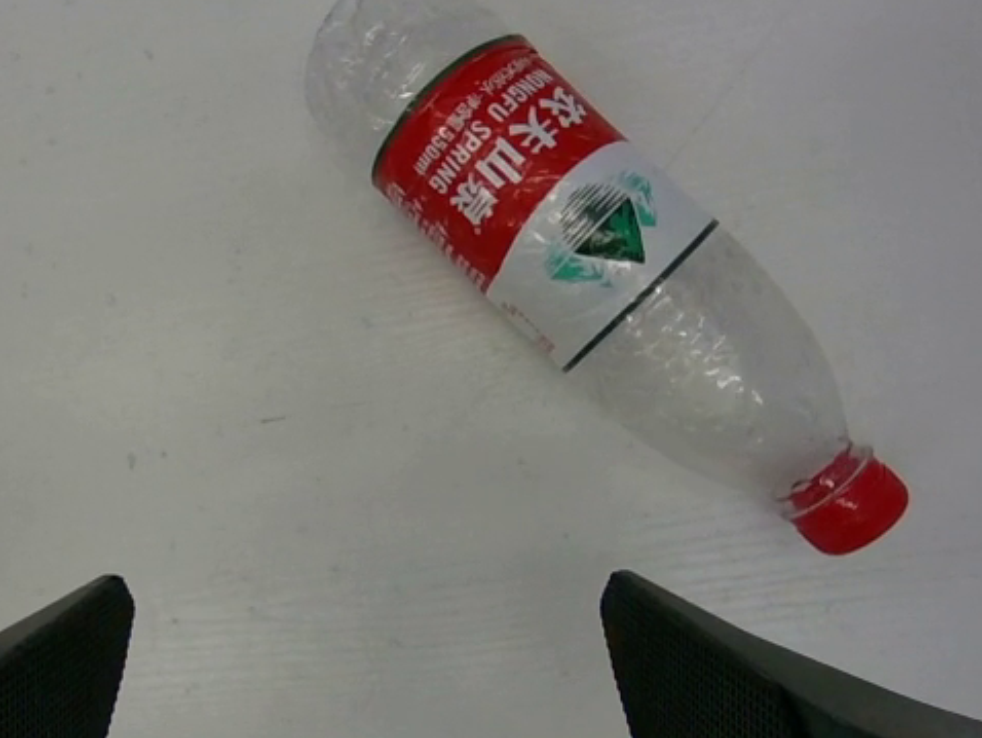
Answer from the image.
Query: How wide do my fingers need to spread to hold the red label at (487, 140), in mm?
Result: 58 mm.
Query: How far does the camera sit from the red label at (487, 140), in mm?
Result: 230 mm.
